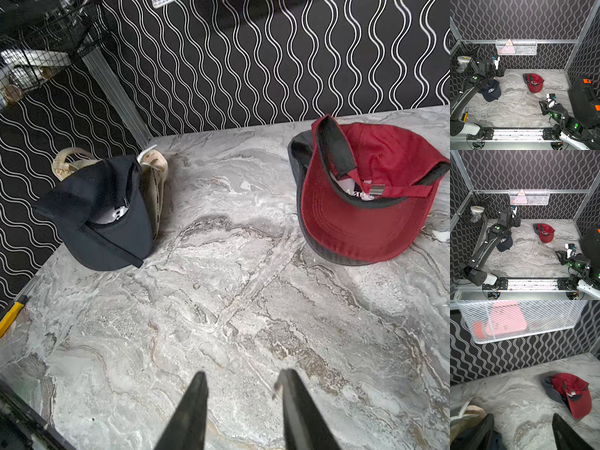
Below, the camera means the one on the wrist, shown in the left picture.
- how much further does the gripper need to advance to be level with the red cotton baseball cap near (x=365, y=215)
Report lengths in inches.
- approx. 12.1 inches
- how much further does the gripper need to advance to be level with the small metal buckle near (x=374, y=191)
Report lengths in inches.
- approx. 13.1 inches
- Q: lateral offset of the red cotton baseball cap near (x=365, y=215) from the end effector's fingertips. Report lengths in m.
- right: 0.173 metres
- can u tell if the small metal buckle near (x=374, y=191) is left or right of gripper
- right
